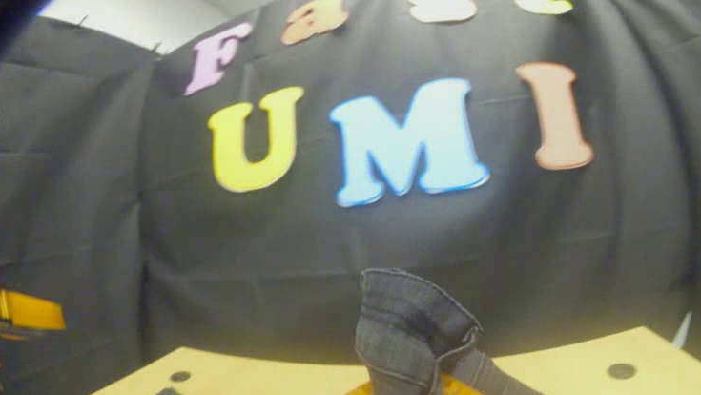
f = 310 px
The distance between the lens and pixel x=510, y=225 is 0.654 m.
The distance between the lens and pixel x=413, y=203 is 0.731 m.
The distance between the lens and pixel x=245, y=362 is 0.702 m.
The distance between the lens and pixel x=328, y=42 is 0.915 m.
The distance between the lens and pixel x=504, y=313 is 0.631 m.
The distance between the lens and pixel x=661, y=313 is 0.459 m.
